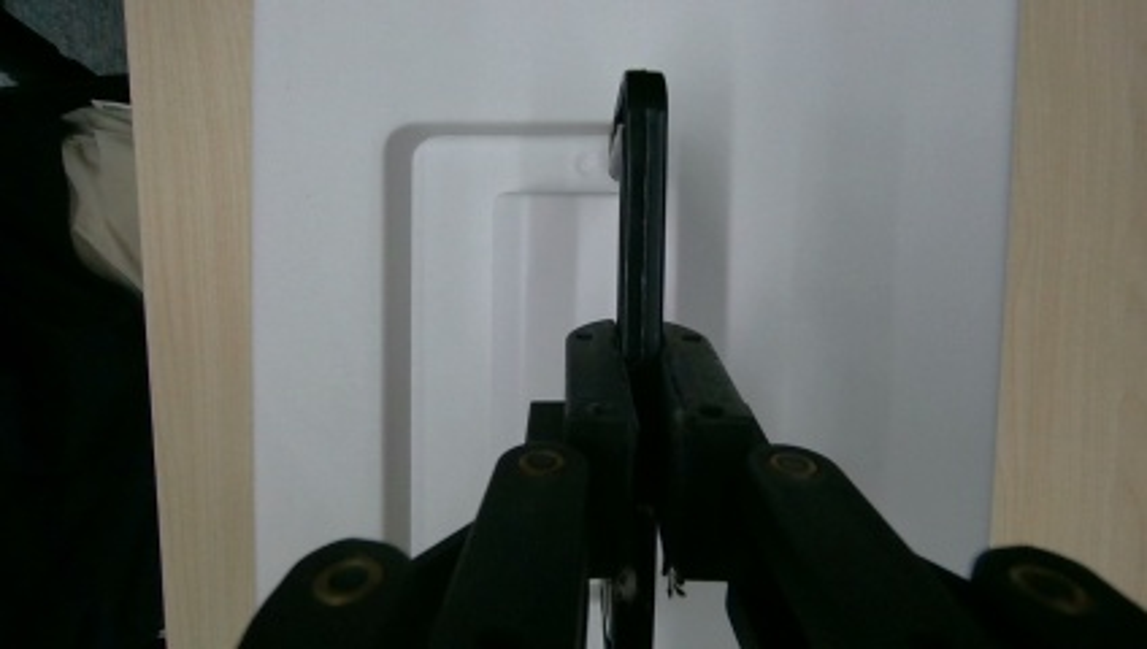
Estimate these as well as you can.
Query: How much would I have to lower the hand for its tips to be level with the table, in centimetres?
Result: about 17.7 cm
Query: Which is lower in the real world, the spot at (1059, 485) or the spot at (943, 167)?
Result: the spot at (1059, 485)
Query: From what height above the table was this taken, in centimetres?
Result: about 28.8 cm
